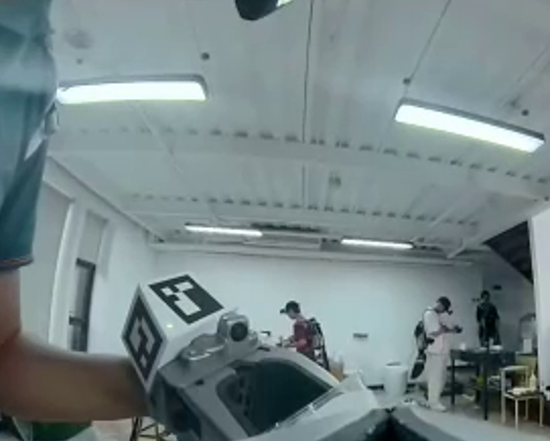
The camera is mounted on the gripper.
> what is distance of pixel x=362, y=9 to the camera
around 153 centimeters
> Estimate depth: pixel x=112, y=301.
around 459 centimeters
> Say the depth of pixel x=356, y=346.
around 471 centimeters
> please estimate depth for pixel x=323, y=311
around 498 centimeters
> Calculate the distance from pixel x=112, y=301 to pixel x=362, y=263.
around 392 centimeters
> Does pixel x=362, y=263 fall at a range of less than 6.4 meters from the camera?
yes
